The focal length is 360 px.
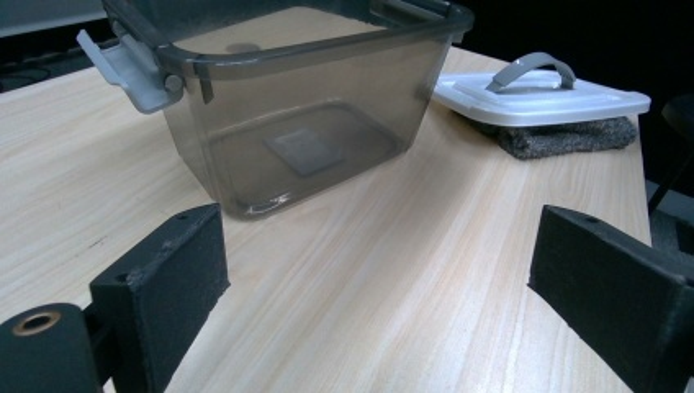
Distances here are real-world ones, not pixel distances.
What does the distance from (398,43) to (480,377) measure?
8.08 inches

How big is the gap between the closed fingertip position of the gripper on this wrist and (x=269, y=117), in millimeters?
126

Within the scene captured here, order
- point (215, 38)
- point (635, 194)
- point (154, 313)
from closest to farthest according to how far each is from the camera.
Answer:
point (154, 313), point (215, 38), point (635, 194)

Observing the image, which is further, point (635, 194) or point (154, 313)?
point (635, 194)

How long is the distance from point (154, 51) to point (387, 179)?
0.204 metres

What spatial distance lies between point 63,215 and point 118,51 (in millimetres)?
125

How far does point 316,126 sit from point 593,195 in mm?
268

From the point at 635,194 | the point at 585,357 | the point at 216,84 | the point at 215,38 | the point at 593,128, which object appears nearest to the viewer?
the point at 216,84

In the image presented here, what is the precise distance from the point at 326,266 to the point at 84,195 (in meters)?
0.196

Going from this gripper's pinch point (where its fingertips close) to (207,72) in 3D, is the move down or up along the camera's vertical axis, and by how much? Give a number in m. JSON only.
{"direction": "up", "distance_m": 0.065}

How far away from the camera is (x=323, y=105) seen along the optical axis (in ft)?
0.763

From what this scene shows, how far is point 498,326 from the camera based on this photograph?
22.1 centimetres

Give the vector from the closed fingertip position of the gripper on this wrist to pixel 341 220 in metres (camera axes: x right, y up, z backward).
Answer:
(-0.014, -0.011, -0.163)

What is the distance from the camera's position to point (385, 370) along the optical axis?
195 millimetres

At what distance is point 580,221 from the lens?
3.13 inches

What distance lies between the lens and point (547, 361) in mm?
207

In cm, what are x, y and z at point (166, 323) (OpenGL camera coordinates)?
(-3.3, -2.3, -6.4)

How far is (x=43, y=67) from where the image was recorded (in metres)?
1.801

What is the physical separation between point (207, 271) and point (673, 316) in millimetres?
90

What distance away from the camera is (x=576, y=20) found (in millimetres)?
761

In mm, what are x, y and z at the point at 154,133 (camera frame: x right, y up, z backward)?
(-185, 61, -340)

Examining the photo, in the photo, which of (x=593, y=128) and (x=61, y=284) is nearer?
(x=61, y=284)

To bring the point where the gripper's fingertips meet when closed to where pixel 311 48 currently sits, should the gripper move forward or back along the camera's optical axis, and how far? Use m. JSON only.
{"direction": "forward", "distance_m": 0.077}

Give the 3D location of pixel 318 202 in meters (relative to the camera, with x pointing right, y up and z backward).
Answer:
(-0.023, -0.004, -0.288)

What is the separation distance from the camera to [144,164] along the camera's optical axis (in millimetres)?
305

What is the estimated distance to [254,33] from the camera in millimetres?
323

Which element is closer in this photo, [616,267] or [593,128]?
[616,267]
